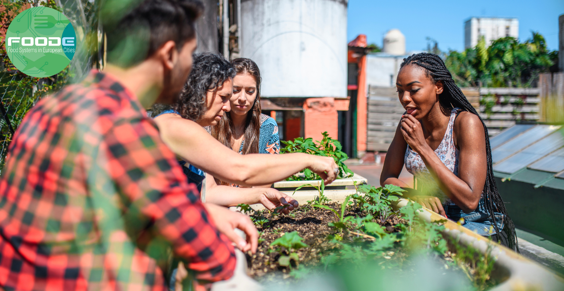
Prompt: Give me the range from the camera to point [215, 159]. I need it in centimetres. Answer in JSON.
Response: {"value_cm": 114.3}

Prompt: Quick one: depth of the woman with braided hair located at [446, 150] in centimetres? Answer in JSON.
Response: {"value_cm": 162.4}

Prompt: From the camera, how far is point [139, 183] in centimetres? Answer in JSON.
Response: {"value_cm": 83.1}

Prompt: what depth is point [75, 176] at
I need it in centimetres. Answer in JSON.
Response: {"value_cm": 85.3}

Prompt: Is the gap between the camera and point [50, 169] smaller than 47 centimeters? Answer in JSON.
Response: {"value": false}

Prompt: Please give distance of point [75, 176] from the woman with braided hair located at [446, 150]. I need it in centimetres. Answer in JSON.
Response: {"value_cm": 137.5}

